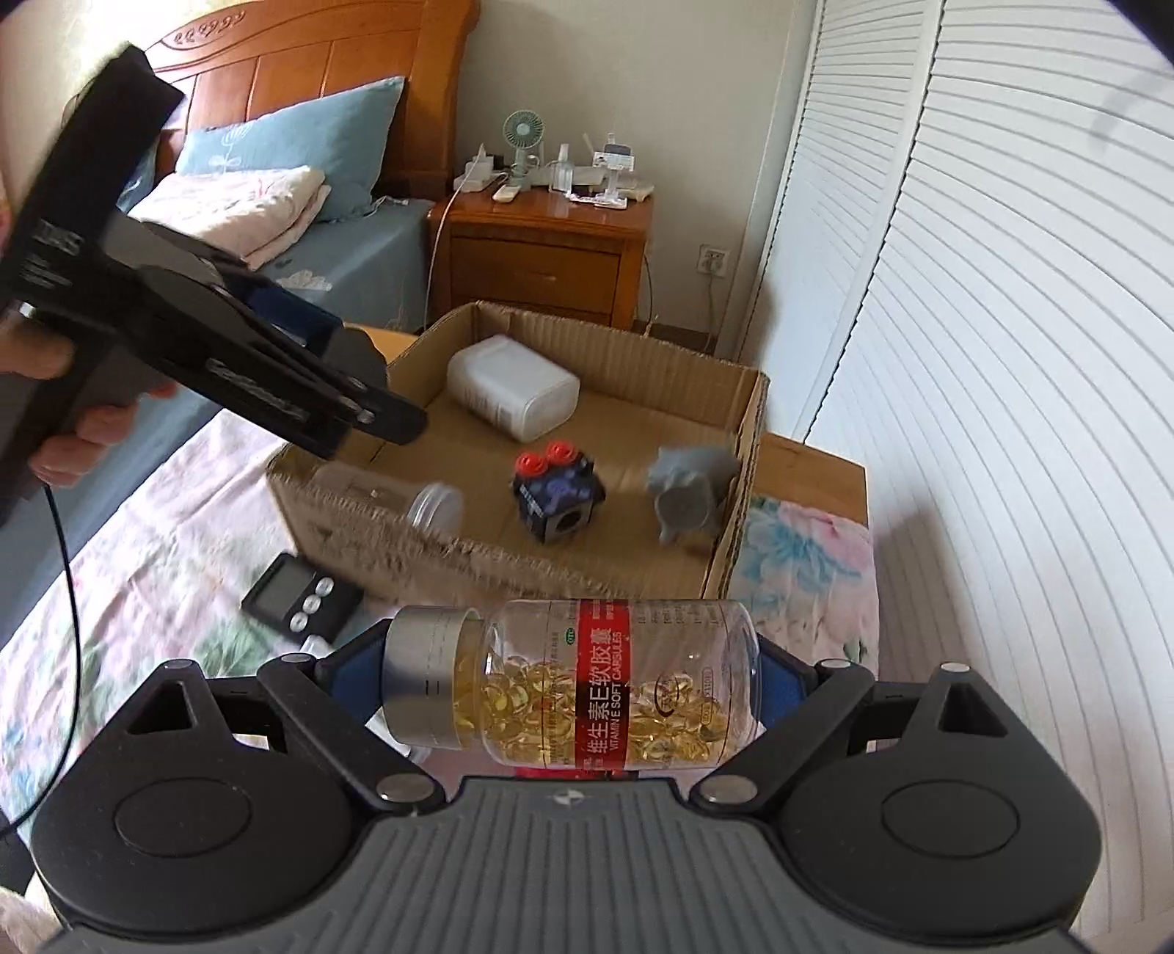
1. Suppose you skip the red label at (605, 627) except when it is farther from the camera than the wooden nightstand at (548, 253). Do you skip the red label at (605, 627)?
yes
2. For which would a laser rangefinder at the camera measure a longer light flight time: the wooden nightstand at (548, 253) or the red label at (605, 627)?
the wooden nightstand
